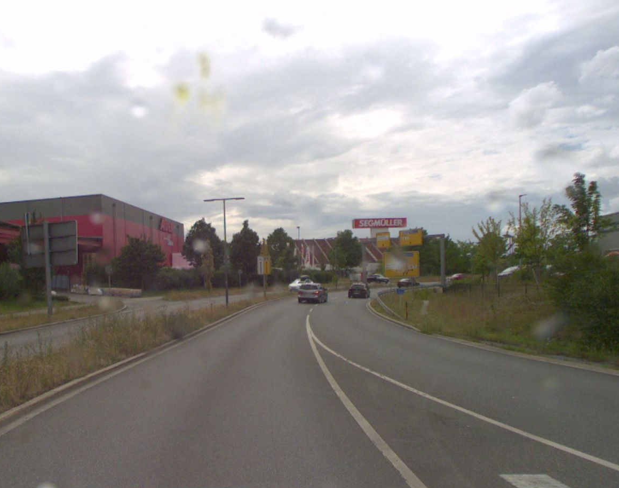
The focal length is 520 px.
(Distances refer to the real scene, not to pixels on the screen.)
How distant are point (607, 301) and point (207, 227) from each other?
55083 millimetres

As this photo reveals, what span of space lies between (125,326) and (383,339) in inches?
351

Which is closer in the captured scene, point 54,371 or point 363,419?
point 363,419

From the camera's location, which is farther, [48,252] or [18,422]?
[48,252]

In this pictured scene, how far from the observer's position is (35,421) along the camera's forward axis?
5.58 metres

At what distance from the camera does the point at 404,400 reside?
789 centimetres

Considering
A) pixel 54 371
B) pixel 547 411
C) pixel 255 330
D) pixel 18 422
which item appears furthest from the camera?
pixel 255 330

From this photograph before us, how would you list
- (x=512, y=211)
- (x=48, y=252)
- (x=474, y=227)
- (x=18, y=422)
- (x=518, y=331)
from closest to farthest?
(x=18, y=422), (x=518, y=331), (x=48, y=252), (x=512, y=211), (x=474, y=227)

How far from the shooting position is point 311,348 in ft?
49.7

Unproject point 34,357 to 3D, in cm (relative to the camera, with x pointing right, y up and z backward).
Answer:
(-564, -227, -955)

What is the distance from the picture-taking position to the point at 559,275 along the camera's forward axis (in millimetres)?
22835

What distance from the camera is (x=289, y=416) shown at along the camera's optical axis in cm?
653

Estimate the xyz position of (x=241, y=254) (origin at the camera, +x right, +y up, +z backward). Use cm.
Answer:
(-1033, -154, -7558)

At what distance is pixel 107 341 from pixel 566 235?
78.9ft

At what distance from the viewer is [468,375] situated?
11.0 m

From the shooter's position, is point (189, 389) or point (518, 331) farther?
point (518, 331)

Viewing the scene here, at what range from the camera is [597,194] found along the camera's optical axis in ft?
108

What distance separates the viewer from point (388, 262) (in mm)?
44104

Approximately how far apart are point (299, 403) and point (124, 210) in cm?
6354

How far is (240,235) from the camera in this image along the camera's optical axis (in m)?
77.0

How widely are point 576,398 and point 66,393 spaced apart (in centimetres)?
789

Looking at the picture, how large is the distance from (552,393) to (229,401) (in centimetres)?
538

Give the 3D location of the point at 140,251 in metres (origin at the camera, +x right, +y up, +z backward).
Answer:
(-17.97, -0.71, -52.32)
